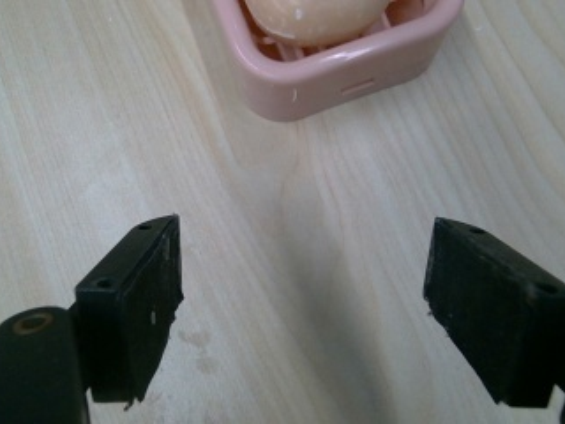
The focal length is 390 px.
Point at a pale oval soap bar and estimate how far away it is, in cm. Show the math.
Location: (304, 22)
Edge pixels: (258, 23), (371, 23)
Span in the image = 371 - 258 = 113 px
Real span ≈ 3.9 cm
Depth = focal length * real span / span in the image = 390 * 3.9 / 113 = 13.5 cm
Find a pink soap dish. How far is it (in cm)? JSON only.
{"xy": [299, 82], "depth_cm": 13.0}
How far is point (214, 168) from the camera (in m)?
0.160
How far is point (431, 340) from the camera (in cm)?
14.7
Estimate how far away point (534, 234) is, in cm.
15.0
